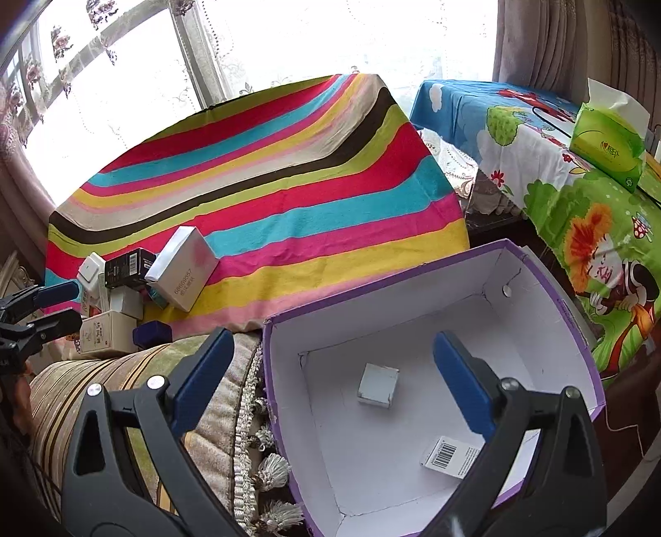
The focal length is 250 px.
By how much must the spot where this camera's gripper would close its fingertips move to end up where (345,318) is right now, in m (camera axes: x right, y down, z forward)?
(0.011, 0.032, 0.148)

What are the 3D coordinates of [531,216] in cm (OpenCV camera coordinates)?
(32.3, -6.5, 32.3)

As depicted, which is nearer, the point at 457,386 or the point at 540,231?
the point at 457,386

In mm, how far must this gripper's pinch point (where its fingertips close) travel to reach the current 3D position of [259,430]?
120

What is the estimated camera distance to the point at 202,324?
0.259 metres

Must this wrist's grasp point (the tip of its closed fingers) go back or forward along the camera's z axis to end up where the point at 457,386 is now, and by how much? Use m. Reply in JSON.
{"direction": "back", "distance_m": 0.048}

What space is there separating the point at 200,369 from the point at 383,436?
253 millimetres

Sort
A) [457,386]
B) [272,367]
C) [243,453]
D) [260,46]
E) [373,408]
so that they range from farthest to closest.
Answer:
[260,46] → [373,408] → [272,367] → [243,453] → [457,386]

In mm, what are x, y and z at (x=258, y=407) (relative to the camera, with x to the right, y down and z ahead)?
(-62, 122, 172)

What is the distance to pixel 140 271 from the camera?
24.7 cm

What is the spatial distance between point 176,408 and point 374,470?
0.264 metres

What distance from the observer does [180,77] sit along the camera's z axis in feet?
1.647

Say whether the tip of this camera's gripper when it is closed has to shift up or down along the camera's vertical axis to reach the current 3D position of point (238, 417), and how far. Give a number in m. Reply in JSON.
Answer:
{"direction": "down", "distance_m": 0.083}

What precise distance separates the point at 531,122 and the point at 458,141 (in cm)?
19.0

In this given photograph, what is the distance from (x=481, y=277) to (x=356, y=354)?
0.641ft

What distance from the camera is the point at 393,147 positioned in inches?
14.47

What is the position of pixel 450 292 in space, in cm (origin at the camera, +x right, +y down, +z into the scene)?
(15.1, 4.8, 30.7)

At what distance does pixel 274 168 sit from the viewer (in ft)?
1.577

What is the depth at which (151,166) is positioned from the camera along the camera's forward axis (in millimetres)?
565

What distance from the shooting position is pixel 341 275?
0.274m

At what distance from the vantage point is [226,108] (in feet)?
1.892

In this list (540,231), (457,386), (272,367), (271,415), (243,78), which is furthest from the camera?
(243,78)

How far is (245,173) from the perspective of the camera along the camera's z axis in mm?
495

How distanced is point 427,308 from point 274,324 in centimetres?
20.0

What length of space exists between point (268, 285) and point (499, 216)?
1095mm

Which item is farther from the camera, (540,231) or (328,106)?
(328,106)

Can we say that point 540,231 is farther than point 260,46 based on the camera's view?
No
